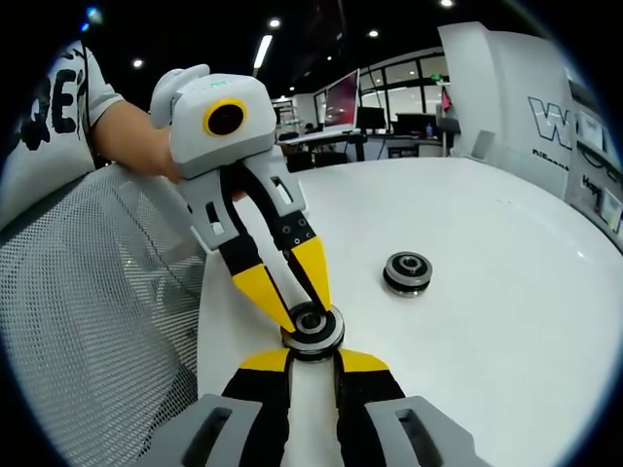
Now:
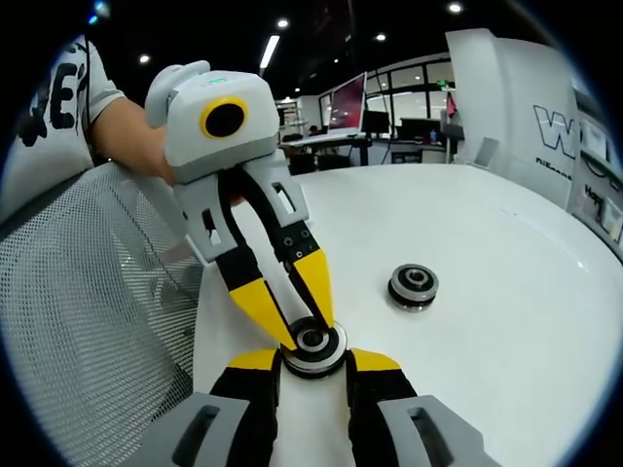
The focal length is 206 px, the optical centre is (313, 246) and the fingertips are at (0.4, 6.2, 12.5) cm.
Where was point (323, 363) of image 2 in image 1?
[320, 344]
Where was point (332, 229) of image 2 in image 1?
[329, 221]
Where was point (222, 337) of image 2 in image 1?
[225, 328]
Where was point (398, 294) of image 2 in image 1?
[393, 279]
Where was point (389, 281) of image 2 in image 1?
[384, 268]
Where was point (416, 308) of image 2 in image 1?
[411, 294]
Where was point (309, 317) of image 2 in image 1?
[307, 302]
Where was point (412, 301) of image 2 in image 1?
[406, 286]
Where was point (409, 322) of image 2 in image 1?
[404, 307]
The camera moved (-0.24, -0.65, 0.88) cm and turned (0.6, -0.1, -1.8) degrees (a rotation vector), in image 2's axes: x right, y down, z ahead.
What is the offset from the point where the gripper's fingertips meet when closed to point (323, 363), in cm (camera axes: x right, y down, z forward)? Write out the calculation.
In image 1: (320, 344)
Lens distortion: too large to triangulate
Depth ≈ 10.4 cm
Right of the camera ≈ 0.5 cm
Down from the camera ≈ 6.6 cm
Offset = (right, down, depth) − fingertips = (0.5, 6.6, 10.4) − (0.4, 6.2, 12.5) = (0.1, 0.4, -2.1) cm
Between the fingers? yes
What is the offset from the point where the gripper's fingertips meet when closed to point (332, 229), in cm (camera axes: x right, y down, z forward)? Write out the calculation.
In image 1: (329, 221)
Lens distortion: small
Without the rotation = (329, 221) rotated by (-0.6, 0.1, 1.8) degrees = (330, 224)
Disparity in y = 224 − 229 = -5 px, too small to triangulate
Depth ≈ 27.8 cm
Right of the camera = (x − centre x) × depth / focal length = (332 − 313) × 27.8 / 206 = 2.6 cm
Down from the camera = (y − centre y) × depth / focal length = (229 − 246) × 27.8 / 206 = -2.3 cm
Offset = (right, down, depth) − fingertips = (2.6, -2.3, 27.8) − (0.4, 6.2, 12.5) = (2.2, -8.5, 15.3) cm
Between the fingers? no
